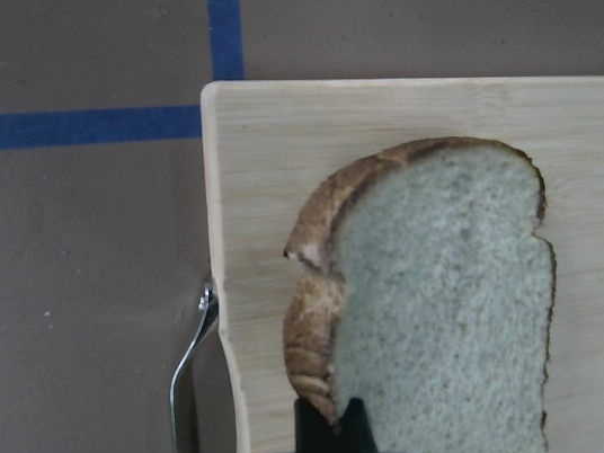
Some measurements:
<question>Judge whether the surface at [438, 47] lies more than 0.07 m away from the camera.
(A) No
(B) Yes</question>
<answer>(B)</answer>
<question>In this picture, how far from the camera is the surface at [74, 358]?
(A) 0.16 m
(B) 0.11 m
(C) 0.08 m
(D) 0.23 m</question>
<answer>(A)</answer>
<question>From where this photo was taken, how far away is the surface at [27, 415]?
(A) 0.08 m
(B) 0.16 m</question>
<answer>(B)</answer>
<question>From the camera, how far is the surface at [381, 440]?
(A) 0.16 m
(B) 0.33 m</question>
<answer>(A)</answer>
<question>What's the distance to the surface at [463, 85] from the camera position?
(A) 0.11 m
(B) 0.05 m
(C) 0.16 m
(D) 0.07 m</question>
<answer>(C)</answer>
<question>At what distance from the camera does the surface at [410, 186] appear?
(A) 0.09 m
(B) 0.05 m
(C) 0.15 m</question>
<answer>(C)</answer>
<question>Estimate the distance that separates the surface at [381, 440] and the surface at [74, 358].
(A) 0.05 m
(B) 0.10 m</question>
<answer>(B)</answer>
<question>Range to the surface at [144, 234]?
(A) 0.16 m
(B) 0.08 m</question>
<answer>(A)</answer>
